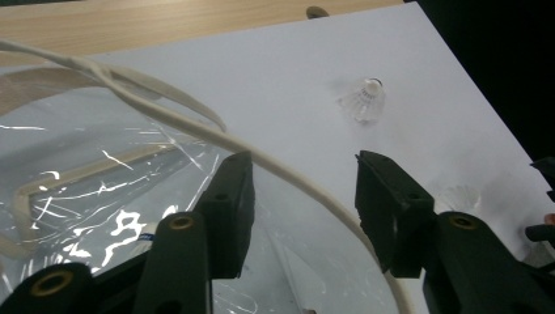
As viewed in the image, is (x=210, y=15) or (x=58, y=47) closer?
(x=58, y=47)

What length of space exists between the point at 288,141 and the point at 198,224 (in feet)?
1.013

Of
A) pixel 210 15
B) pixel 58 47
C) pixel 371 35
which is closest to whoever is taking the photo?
pixel 58 47

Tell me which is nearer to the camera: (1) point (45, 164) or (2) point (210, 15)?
(1) point (45, 164)

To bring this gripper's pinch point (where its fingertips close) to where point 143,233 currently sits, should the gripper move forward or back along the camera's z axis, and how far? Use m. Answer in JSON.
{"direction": "forward", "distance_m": 0.165}

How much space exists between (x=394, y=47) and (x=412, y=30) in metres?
0.080

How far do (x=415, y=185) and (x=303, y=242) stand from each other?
27.0 cm

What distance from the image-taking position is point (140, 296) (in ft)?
0.163

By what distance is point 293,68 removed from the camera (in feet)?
1.380

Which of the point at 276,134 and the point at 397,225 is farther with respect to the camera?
the point at 276,134

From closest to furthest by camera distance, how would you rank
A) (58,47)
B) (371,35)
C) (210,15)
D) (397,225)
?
(397,225), (58,47), (210,15), (371,35)

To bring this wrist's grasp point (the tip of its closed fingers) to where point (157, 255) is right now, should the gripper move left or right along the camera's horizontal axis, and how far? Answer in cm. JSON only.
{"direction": "left", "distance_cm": 3.5}

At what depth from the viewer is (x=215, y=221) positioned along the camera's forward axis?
0.073 m

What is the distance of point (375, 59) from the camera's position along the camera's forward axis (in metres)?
0.489

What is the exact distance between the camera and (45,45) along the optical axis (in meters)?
0.320

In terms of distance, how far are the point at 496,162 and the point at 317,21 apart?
1.313 ft

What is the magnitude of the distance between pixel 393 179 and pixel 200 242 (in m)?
0.055

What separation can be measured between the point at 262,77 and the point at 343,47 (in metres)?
0.170

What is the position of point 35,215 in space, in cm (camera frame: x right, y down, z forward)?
(-21.9, 5.3, 25.5)

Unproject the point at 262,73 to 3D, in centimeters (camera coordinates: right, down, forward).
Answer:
(-2.2, -11.7, 39.8)

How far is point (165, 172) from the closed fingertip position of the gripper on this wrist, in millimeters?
233

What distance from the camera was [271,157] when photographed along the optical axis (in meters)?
0.347

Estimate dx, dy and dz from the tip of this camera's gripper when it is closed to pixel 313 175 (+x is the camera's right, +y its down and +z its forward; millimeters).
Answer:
(36, 17, 254)

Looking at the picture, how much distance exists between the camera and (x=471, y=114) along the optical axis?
52.4 centimetres

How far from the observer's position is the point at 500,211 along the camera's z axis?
0.460m

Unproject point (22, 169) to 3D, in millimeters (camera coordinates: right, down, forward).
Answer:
(-240, 12, 265)

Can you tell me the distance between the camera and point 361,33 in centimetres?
50.3
